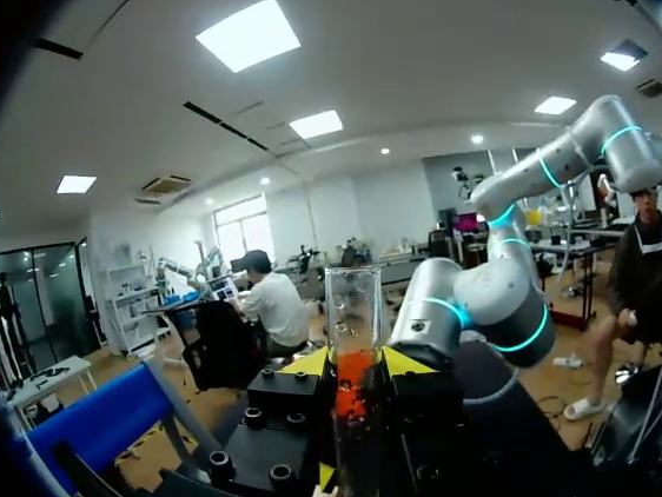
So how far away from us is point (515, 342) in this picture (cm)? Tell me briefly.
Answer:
The camera sees point (515, 342) at a depth of 24.2 centimetres.
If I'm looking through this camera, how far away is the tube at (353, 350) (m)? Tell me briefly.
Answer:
Measured from the camera, the tube at (353, 350) is 0.099 metres away.
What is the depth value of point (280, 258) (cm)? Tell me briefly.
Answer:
The range from the camera to point (280, 258) is 547.7 centimetres.
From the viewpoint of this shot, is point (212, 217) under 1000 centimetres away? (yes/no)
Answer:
yes
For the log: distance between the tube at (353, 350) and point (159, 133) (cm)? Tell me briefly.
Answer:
As the crow flies, the tube at (353, 350) to point (159, 133) is 298.2 centimetres.
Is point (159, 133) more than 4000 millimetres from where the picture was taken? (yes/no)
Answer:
no
